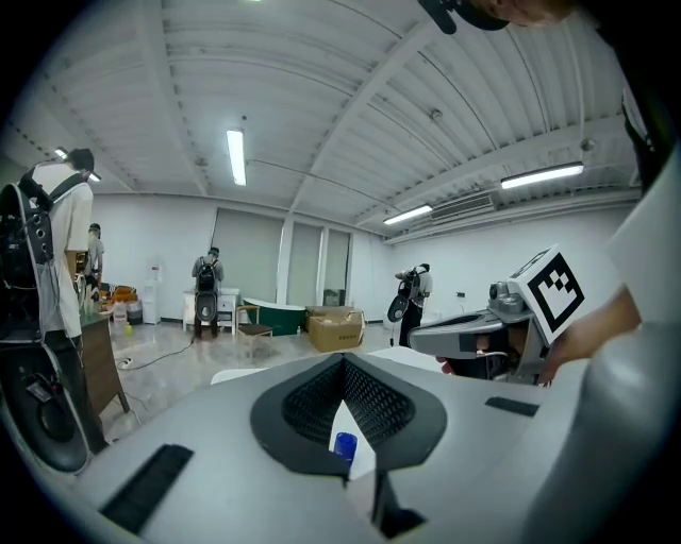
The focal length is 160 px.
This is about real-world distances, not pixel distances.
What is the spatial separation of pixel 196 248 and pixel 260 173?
2083 mm

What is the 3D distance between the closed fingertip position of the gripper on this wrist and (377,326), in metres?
4.531

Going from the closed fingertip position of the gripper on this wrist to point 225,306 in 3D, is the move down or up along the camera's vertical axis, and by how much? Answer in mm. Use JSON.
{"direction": "down", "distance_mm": 575}

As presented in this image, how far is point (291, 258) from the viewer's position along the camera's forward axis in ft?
12.412

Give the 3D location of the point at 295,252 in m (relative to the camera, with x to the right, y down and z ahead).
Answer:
(-1.109, -0.492, 3.836)

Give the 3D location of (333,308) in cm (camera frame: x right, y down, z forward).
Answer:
(-14.2, 76.1, 328.3)

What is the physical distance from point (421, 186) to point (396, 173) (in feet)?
1.692

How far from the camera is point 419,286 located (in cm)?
226.4

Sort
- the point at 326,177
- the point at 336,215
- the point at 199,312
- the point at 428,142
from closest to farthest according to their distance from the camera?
the point at 428,142 → the point at 199,312 → the point at 326,177 → the point at 336,215

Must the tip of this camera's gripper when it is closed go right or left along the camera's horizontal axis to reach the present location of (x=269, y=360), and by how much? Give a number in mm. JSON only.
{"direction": "left", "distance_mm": 963}

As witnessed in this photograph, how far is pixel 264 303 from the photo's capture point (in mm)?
3125

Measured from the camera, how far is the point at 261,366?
1738 mm

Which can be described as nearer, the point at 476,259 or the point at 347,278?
the point at 476,259

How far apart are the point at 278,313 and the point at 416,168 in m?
3.458

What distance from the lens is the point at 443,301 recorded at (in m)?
3.375

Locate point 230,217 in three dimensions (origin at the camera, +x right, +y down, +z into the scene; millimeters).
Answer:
(-2501, -1256, 3124)

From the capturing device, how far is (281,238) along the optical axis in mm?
3676

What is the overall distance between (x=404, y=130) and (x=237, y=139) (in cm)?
191.5

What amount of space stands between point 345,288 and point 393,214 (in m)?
2.297

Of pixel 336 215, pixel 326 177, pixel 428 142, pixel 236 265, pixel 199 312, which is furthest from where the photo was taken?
pixel 336 215

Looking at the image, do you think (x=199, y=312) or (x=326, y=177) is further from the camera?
(x=326, y=177)

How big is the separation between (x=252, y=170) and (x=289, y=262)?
7.060ft

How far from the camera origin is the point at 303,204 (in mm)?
3535

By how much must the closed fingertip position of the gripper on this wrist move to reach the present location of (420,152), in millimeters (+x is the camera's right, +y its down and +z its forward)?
(1087, -1693, 1638)

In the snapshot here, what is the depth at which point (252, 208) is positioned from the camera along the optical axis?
329.1 centimetres

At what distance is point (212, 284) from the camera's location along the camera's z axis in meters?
2.141
